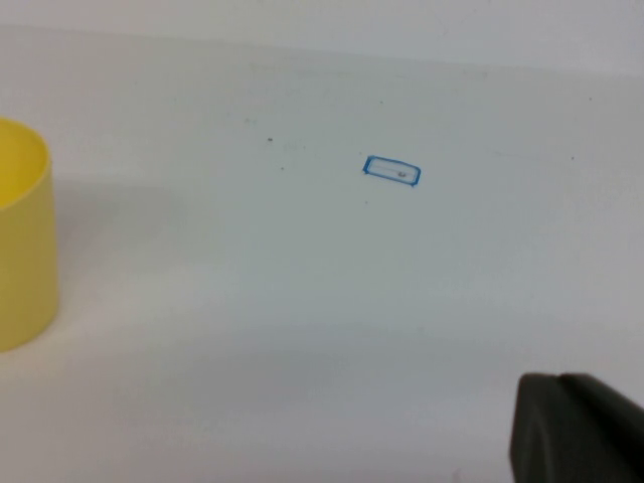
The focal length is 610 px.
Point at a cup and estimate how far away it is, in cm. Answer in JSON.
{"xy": [21, 236], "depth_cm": 24.3}
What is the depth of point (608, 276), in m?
0.369
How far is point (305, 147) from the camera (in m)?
0.431
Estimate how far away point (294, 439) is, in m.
0.267
